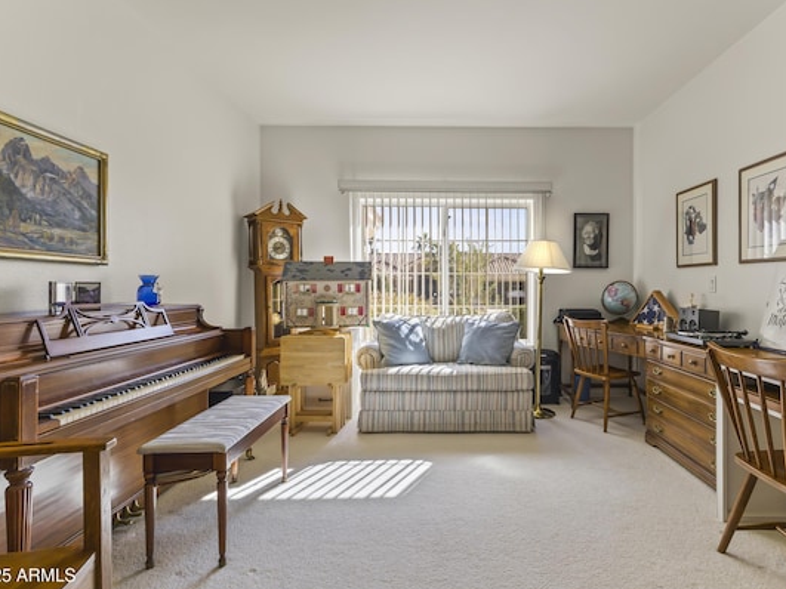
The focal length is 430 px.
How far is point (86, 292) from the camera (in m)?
2.113
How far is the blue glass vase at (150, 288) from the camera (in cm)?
235.4
